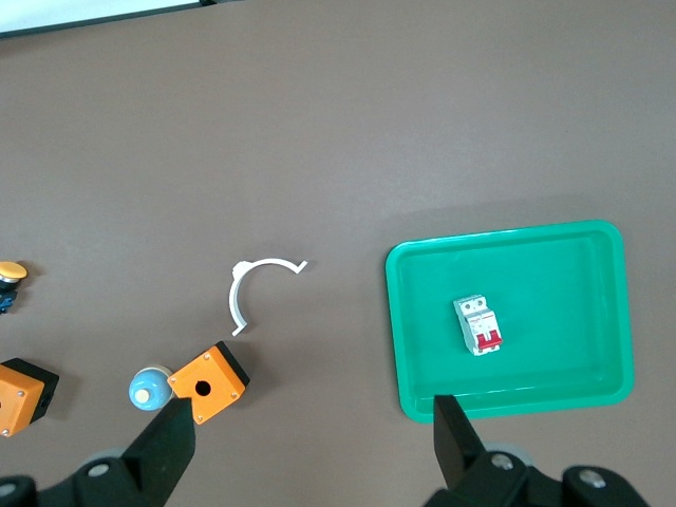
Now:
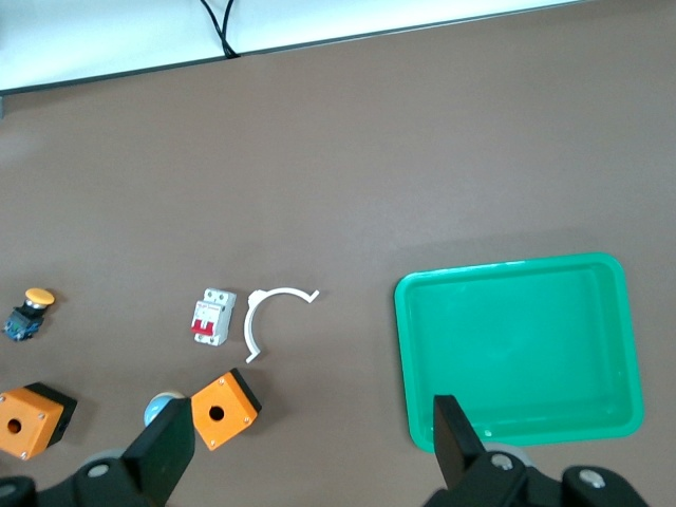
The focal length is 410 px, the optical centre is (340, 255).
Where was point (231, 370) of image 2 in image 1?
[217, 343]
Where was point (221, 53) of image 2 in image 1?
[195, 1]
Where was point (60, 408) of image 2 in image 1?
[41, 384]
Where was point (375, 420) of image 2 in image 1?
[365, 391]
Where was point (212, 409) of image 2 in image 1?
[199, 384]
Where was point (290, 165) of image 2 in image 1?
[274, 126]
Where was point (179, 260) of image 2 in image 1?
[157, 230]
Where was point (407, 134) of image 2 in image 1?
[399, 92]
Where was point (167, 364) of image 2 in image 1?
[150, 338]
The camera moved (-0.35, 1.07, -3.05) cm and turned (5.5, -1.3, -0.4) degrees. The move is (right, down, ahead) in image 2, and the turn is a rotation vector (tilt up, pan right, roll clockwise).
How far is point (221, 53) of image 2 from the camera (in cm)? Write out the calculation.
In image 1: (195, 1)
Lens distortion: small
With the camera's turn undone = (195, 1) rotated by (-5.5, 1.3, 0.4) degrees = (214, 53)
Parallax in x = 214 - 221 = -7 px, too small to triangulate
Depth ≈ 65.8 cm
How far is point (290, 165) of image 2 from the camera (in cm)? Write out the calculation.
In image 1: (274, 126)
Lens distortion: small
With the camera's turn undone = (274, 126) rotated by (-5.5, 1.3, 0.4) degrees = (286, 168)
Parallax in x = 286 - 290 = -4 px, too small to triangulate
Depth ≈ 64.4 cm
